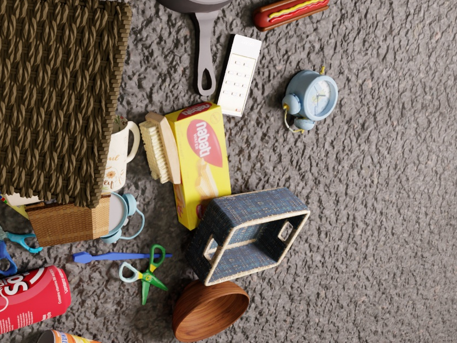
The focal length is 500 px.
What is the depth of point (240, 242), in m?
0.835
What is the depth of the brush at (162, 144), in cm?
78.8
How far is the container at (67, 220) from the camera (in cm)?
70.7
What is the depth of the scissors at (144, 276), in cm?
86.3
